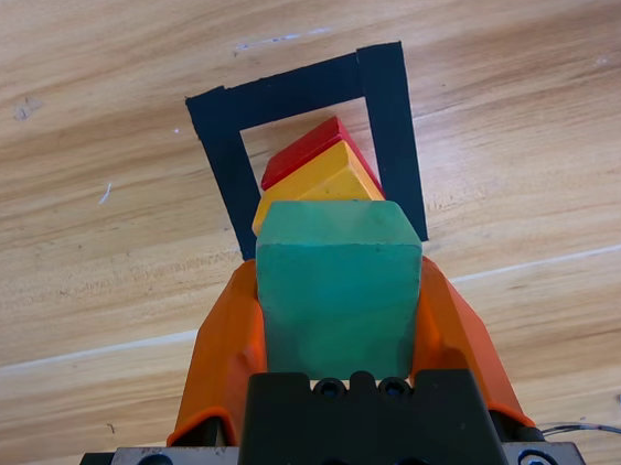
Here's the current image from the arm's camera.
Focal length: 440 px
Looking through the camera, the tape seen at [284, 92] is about 20.5 cm away.
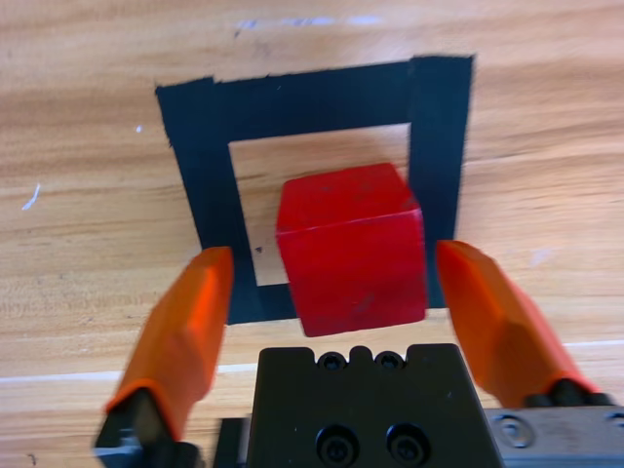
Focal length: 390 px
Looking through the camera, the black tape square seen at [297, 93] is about 12.5 cm away.
